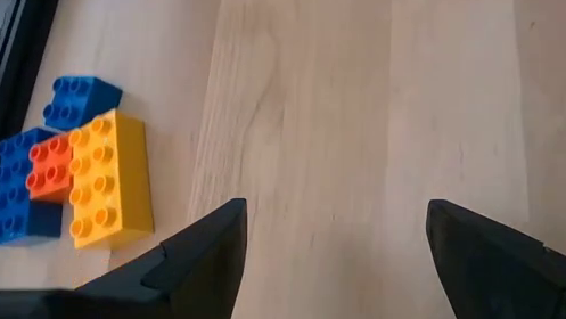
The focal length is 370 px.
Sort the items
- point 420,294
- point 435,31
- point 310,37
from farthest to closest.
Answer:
1. point 310,37
2. point 435,31
3. point 420,294

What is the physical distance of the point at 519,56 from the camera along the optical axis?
0.125 metres

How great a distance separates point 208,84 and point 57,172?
0.090 metres

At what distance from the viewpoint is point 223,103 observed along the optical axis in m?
0.184

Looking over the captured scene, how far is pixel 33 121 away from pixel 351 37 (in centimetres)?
22.4

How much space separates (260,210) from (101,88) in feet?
0.398

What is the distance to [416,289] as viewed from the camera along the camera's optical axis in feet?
0.403

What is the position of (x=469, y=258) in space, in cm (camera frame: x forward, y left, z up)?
(8.1, -4.2, -2.2)

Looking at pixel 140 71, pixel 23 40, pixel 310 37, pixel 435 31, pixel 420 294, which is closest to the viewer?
pixel 420 294

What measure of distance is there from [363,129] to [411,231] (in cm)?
4.4

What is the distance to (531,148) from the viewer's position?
11.7 centimetres

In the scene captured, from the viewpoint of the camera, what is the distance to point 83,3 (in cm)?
26.9

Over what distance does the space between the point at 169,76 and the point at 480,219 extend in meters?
0.175

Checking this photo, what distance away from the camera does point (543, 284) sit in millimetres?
59

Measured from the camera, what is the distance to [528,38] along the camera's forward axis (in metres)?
0.125

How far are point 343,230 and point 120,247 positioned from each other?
119 mm

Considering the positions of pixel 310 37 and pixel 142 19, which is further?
pixel 142 19

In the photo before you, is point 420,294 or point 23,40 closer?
point 420,294

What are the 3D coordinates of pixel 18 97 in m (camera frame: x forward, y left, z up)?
(0.264, 0.182, 0.043)

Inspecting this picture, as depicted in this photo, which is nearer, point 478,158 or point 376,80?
point 478,158

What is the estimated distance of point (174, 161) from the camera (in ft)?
0.623

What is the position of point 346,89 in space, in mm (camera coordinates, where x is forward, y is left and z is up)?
(154, -27, 30)

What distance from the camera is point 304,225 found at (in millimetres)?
148
